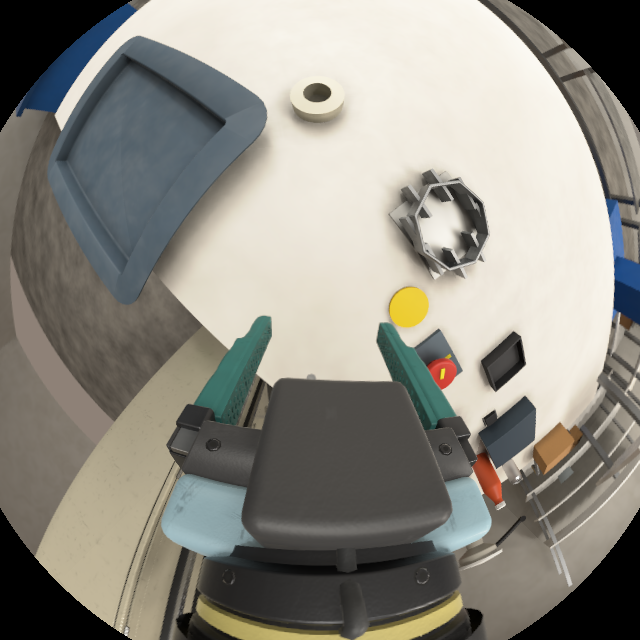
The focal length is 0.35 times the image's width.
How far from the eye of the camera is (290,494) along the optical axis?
0.079 feet

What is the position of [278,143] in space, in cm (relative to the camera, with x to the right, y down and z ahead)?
(-5.6, -23.9, 23.4)

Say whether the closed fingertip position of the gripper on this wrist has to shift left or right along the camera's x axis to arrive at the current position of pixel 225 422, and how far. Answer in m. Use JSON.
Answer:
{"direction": "left", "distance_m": 0.041}

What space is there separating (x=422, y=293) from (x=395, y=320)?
0.059m

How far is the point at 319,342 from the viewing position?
353mm

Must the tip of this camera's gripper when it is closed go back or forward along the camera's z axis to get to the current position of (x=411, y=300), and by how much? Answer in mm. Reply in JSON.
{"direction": "forward", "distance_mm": 148}

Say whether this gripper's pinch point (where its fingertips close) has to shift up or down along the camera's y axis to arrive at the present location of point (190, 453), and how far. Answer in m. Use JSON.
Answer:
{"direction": "down", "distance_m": 0.029}

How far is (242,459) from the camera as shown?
0.048 m

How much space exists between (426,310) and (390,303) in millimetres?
63

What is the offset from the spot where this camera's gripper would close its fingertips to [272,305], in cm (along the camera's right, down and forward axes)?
(-7.5, -2.9, 16.0)

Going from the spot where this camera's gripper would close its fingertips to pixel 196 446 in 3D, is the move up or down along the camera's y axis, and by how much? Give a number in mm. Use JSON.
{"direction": "down", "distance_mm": 28}

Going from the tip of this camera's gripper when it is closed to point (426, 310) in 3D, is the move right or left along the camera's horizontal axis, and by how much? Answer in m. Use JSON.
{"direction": "right", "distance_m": 0.162}

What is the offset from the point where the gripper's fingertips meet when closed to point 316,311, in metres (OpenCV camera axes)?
(-0.009, -0.020, 0.163)

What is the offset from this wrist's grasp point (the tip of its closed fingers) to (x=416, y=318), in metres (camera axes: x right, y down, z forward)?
(0.147, -0.009, 0.159)

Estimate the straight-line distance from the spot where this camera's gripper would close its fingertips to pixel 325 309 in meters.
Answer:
0.163

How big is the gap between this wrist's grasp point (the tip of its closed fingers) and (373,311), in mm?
180

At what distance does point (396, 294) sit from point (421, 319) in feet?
0.205

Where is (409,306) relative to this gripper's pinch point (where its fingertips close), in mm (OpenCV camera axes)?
(132, -27, 151)

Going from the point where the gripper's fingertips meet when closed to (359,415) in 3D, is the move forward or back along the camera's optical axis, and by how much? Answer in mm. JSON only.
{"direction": "back", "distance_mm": 129}

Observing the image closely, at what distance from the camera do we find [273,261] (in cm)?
30.2
